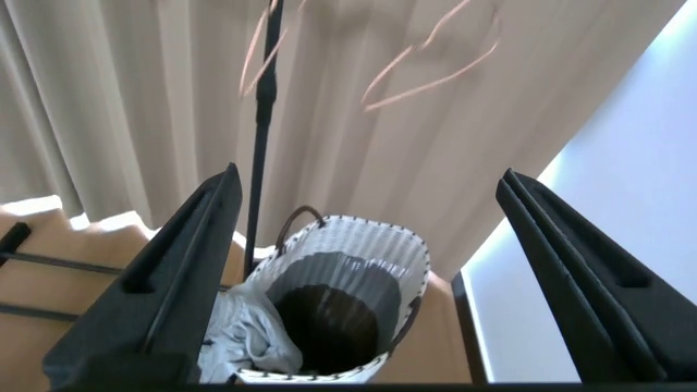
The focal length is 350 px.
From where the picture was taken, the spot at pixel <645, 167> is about 722 mm away.
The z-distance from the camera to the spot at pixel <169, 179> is 1023 mm.
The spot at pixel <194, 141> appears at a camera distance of 951 mm.
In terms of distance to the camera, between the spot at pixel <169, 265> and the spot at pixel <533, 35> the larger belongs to the spot at pixel <533, 35>.
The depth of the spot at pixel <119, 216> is 1142 mm.
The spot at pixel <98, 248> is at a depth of 1092 mm.
